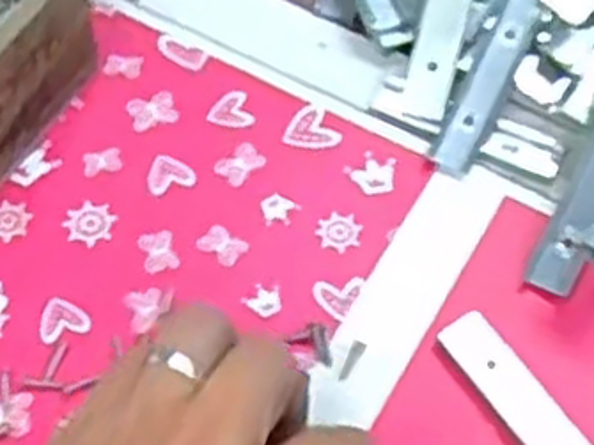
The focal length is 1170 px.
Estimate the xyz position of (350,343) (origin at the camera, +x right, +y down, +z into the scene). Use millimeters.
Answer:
(19, 44, 426)

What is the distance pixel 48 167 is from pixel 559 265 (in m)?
0.203

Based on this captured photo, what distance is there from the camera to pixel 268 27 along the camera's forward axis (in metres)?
0.502

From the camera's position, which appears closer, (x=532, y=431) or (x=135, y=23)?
(x=532, y=431)

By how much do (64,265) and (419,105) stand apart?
15.4 cm

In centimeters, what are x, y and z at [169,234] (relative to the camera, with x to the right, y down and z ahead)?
(-4.9, 0.5, 45.2)

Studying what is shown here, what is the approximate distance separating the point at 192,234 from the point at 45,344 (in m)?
0.069

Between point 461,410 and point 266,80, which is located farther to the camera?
point 266,80

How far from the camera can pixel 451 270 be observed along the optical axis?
44.3 centimetres

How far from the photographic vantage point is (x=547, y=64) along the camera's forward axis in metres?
0.466

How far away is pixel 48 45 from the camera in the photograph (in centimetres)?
44.1

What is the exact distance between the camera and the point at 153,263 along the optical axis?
1.458ft

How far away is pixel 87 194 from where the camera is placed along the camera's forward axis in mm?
462

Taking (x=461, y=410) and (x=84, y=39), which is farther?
(x=84, y=39)

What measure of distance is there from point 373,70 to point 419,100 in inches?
1.08

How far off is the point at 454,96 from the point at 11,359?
0.199 metres

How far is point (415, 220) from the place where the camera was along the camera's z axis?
45.4 centimetres

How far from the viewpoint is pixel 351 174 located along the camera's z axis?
46.6 centimetres

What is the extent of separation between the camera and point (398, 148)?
1.545 ft

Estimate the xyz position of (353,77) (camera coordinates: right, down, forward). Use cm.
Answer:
(2.4, -6.0, 48.8)

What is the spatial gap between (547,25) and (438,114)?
0.180 ft
